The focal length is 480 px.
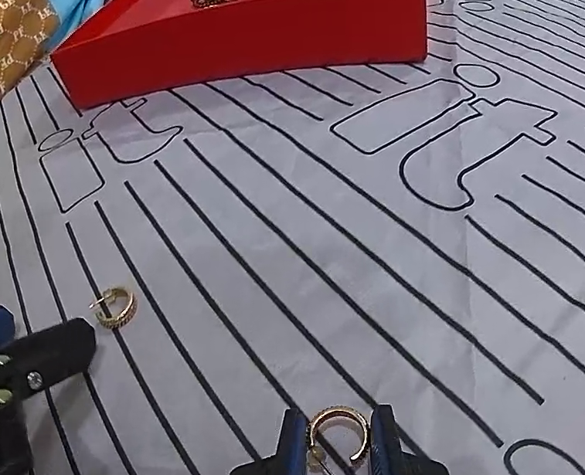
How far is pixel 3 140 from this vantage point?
12.73 inches

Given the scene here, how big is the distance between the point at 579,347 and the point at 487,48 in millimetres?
207

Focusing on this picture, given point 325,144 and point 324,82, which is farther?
point 324,82

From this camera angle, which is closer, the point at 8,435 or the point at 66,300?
the point at 8,435

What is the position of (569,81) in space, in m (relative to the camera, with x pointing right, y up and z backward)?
(0.153, 0.095, -0.229)

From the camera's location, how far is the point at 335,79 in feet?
0.852

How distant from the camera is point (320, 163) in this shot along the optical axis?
0.212 metres

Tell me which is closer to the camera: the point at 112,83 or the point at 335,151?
the point at 335,151

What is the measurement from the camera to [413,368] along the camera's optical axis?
13.9 cm

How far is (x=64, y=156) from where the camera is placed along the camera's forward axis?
0.899 feet

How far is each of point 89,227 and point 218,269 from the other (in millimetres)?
82

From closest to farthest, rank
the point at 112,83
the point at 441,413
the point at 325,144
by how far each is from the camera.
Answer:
the point at 441,413 < the point at 325,144 < the point at 112,83

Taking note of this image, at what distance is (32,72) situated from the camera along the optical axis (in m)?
0.425

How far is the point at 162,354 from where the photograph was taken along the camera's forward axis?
163 mm

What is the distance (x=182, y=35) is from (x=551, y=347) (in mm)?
252

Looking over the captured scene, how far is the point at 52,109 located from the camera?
13.24 inches

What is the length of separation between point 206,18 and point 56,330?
19.3 centimetres

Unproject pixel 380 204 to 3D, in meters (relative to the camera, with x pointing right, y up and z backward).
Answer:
(0.035, 0.014, -0.189)

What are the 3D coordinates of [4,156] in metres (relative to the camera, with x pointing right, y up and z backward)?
(-0.212, 0.067, -0.304)

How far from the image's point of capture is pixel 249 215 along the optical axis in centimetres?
20.0

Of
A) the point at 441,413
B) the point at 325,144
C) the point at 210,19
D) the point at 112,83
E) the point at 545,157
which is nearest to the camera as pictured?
the point at 441,413

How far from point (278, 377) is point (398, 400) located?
3.9 centimetres

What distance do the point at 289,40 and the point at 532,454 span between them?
9.48 inches
